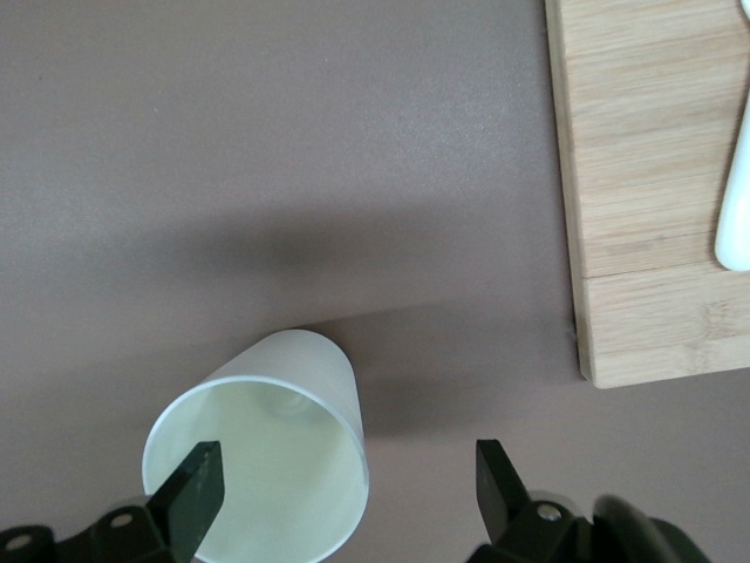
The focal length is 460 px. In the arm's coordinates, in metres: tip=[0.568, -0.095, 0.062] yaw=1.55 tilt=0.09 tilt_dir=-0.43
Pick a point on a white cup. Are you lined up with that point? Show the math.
White cup: at (279, 407)
Where the gripper would land: (359, 376)
Offset right in the picture ≈ -0.041 m
Offset up in the picture ≈ -0.018 m
Picture right, in the arm's axes = (cos(yaw), sin(yaw)) = (cos(1.55), sin(1.55)) = (0.021, 1.000)
Picture up, in the arm's axes = (-sin(yaw), cos(yaw)) = (-1.000, 0.021)
Move = offset right × picture right + offset up × picture up = -0.041 × (0.021, 1.000) + (-0.018) × (-1.000, 0.021) = (0.017, -0.041) m
New position = tip + move = (0.568, -0.095) + (0.017, -0.041) = (0.585, -0.136) m
Length of the move = √(0.017² + (-0.041)²) = 0.044 m
Lined up (within 0.02 m)? 0.044 ≥ 0.02, so no
